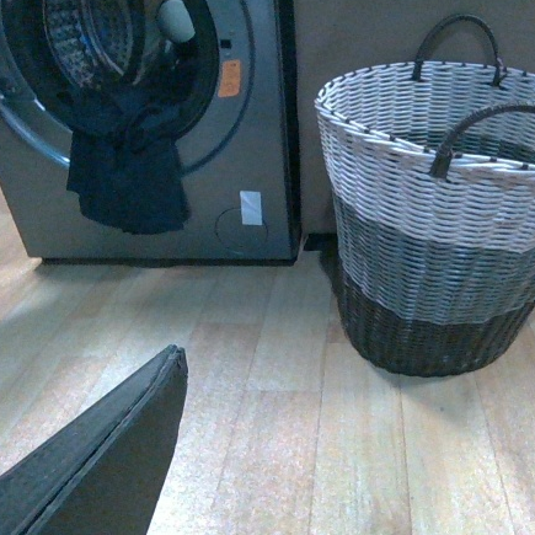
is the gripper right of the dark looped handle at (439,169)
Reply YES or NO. NO.
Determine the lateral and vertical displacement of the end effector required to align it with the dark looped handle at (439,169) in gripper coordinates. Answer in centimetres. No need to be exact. Go 10 cm to the right and 12 cm down.
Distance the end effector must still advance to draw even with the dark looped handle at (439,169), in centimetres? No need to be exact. Estimated 42 cm.
